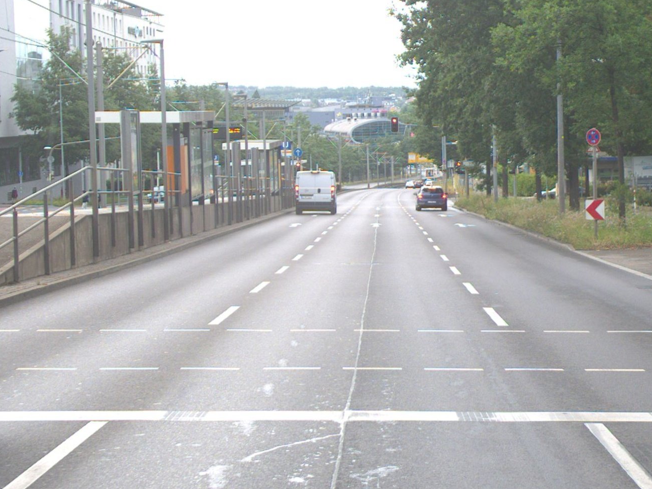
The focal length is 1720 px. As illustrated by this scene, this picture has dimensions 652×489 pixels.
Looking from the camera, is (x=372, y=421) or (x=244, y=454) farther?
(x=372, y=421)

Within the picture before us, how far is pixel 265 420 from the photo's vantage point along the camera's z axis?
38.0 feet

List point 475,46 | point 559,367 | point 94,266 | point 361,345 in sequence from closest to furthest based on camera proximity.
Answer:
point 559,367
point 361,345
point 94,266
point 475,46

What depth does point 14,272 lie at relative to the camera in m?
25.4

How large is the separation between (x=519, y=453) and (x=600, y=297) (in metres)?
15.3

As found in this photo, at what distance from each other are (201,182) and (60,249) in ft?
68.9

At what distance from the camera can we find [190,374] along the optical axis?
1456 centimetres

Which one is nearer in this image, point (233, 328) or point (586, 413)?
point (586, 413)

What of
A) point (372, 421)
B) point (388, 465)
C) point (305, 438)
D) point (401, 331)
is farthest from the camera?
point (401, 331)

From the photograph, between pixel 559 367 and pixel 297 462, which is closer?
pixel 297 462

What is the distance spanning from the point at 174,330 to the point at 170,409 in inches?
268

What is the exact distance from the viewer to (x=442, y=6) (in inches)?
2118

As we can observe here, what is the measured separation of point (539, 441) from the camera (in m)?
10.7

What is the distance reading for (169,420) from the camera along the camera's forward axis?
11.6m

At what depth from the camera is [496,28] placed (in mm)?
53831

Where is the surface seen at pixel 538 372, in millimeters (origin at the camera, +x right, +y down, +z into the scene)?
(1832, 1099, 14827)

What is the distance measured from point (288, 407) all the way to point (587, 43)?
34.2 metres

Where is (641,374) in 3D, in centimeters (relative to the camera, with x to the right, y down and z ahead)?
(272, 111, 1477)

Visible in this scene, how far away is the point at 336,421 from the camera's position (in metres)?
11.6

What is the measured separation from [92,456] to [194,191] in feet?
123

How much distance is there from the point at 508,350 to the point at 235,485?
822 centimetres

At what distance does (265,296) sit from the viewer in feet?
80.6

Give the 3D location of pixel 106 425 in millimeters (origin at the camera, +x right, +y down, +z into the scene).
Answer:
(-1432, 1178, 11324)
